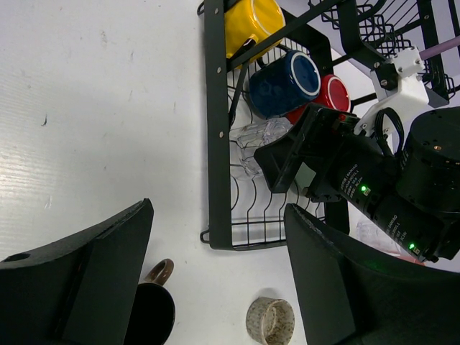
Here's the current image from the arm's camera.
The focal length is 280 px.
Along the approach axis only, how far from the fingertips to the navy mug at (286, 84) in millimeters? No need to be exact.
291 millimeters
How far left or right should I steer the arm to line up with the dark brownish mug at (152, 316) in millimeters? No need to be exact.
left 71 millimeters
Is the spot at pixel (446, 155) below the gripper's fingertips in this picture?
no
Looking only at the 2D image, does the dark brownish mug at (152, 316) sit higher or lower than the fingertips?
lower
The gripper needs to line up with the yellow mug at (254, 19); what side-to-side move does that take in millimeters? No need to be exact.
right 36 millimeters
